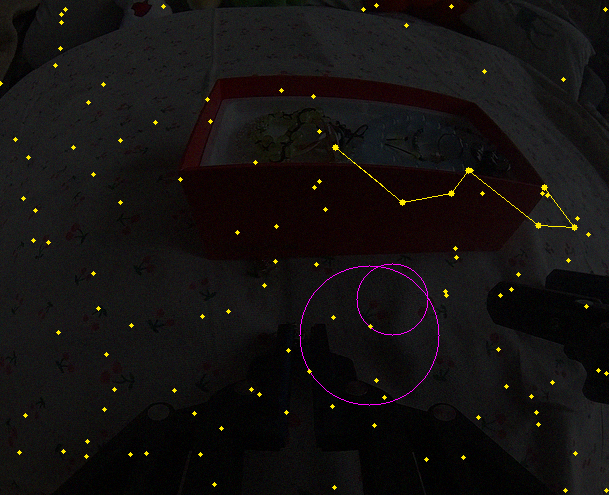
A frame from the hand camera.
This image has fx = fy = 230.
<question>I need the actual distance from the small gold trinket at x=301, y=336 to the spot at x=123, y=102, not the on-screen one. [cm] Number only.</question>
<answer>27.0</answer>
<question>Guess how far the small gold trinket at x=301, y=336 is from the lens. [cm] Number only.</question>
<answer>11.9</answer>
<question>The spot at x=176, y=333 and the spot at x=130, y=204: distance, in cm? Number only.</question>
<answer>8.5</answer>
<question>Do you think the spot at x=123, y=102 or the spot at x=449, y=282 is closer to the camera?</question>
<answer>spot at x=449, y=282</answer>
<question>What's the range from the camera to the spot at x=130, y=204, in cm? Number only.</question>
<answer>14.1</answer>
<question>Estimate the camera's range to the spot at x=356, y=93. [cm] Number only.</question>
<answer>15.5</answer>
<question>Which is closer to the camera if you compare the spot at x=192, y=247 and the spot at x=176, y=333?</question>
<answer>spot at x=176, y=333</answer>
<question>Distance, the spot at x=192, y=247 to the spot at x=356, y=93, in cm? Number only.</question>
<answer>13.5</answer>
